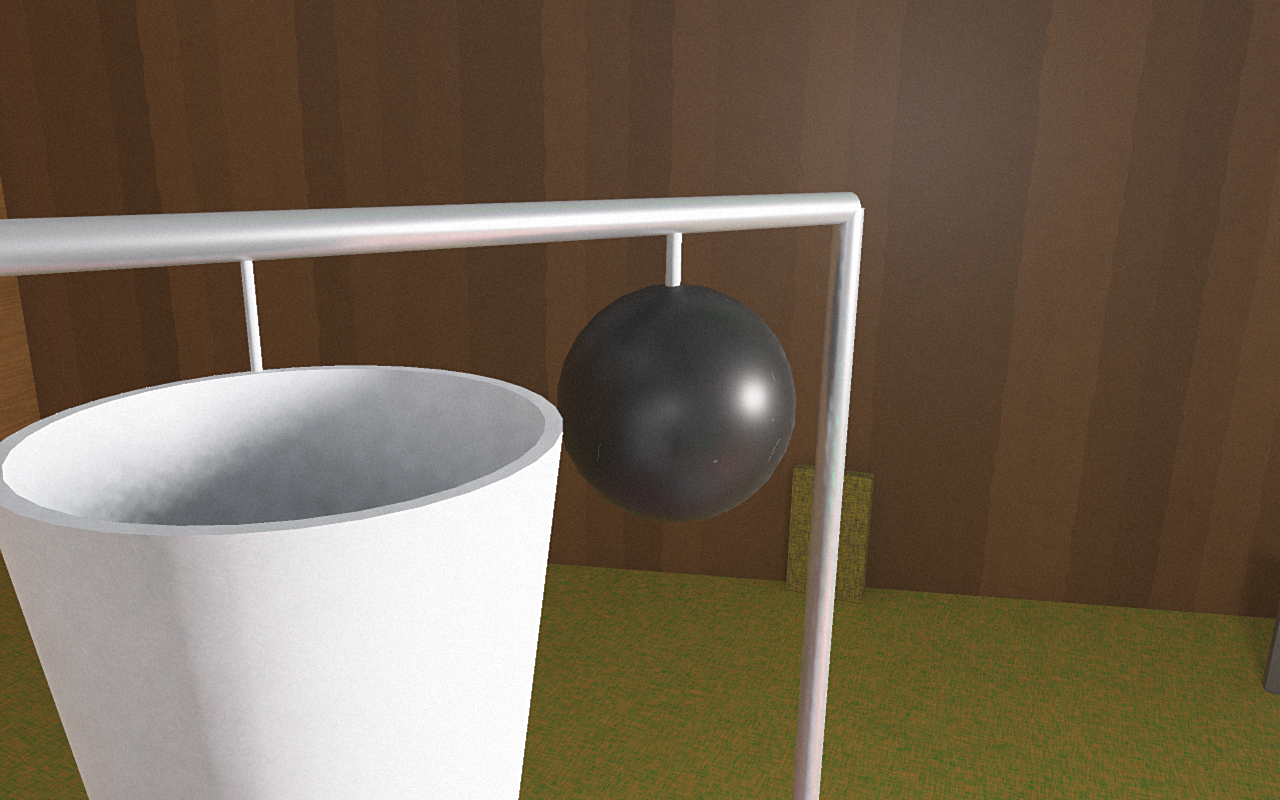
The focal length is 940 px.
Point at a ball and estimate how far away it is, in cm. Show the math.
Pixel: (676, 402)
Edges: (676, 286), (676, 521)
Size in pixels = 521 - 286 = 235 px
True size ≈ 6.2 cm
Depth = focal length × true size / size in pixels = 940 × 6.2 / 235 = 24.8 cm
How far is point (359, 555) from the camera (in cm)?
12.0
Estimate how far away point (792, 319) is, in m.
2.707
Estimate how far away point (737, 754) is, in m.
2.097
